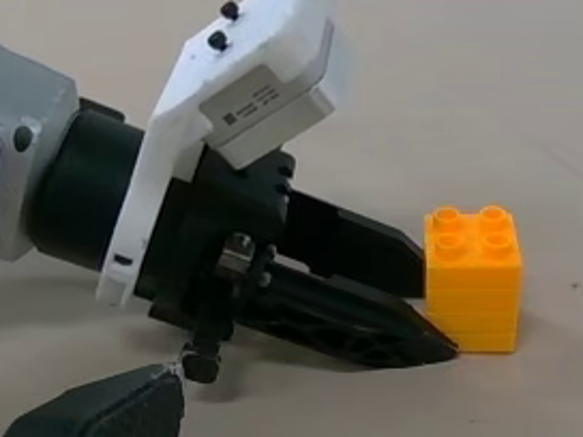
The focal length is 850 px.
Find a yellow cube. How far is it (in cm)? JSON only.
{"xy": [474, 279], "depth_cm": 27.5}
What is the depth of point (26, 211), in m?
0.25
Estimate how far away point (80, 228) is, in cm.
25.7
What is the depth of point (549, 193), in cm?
38.0
